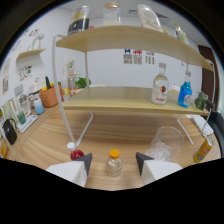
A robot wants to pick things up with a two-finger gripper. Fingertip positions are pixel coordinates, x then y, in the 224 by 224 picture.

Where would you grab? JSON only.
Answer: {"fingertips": [[68, 156], [82, 149]]}

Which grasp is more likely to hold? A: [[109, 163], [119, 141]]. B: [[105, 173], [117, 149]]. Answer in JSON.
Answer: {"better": "B", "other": "blocked"}

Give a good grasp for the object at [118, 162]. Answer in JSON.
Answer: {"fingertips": [[107, 152], [122, 169]]}

